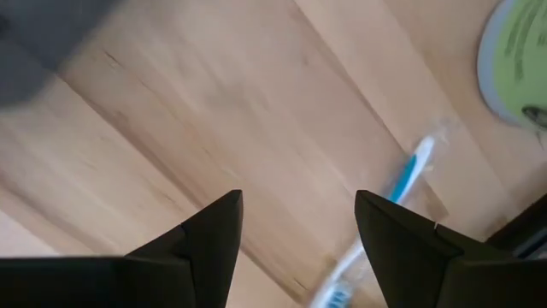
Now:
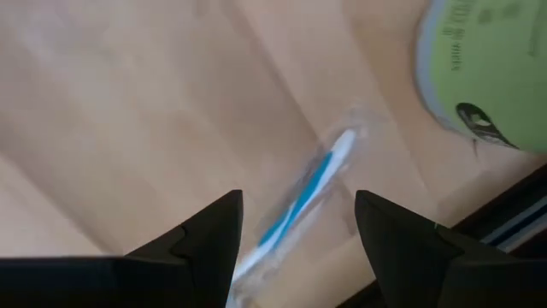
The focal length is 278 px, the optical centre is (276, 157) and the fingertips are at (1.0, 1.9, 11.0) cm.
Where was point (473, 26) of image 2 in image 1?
[532, 47]
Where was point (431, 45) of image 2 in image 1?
[492, 62]
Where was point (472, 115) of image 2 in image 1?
[540, 114]
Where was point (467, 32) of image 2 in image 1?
[526, 52]
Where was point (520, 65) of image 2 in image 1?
out of view
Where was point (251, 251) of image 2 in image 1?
[353, 247]
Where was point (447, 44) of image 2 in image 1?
[510, 62]
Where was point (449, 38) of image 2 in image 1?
[511, 58]
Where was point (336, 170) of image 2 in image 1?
[421, 172]
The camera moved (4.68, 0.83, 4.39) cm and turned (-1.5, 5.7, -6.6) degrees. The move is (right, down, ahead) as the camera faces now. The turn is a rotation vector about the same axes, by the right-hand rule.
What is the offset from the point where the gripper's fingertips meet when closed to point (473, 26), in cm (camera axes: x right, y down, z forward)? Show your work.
Same point in image 1: (532, 47)
Lens distortion: small
With the camera's turn undone = (532, 47) rotated by (1.5, -5.7, 6.6) degrees = (497, 75)
Disparity in y = 75 − 26 = 49 px
Pixels from centre = 75 − 157 = -82 px
Depth = (focal length × move down − pixels from centre × move ahead) / disparity = (278 × 0.83 − (-82) × 4.39) / 49 = (230.74 − (-359.98)) / 49 = 590.72 / 49 = 12.1 cm
Right of the camera ≈ 8.7 cm
Down from the camera ≈ -5.8 cm
From the fingertips = (right, down, depth) − fingertips = (8.7, -5.8, 12.1) − (1.0, 1.9, 11.0) = (7.7, -7.7, 1.1) cm
If I closed now, would that point be between the fingertips? no
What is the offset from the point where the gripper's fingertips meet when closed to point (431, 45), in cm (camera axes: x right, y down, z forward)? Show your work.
Same point in image 1: (492, 62)
Lens distortion: small
With the camera's turn undone = (492, 62) rotated by (1.5, -5.7, 6.6) degrees = (461, 83)
Disparity in y = 83 − 45 = 38 px
Pixels from centre = 83 − 157 = -74 px
Depth = (focal length × move down − pixels from centre × move ahead) / disparity = (278 × 0.83 − (-74) × 4.39) / 38 = (230.74 − (-324.86)) / 38 = 555.6 / 38 = 14.6 cm
Right of the camera ≈ 8.3 cm
Down from the camera ≈ -5.9 cm
From the fingertips = (right, down, depth) − fingertips = (8.3, -5.9, 14.6) − (1.0, 1.9, 11.0) = (7.3, -7.8, 3.6) cm
If I closed now, would that point be between the fingertips? no
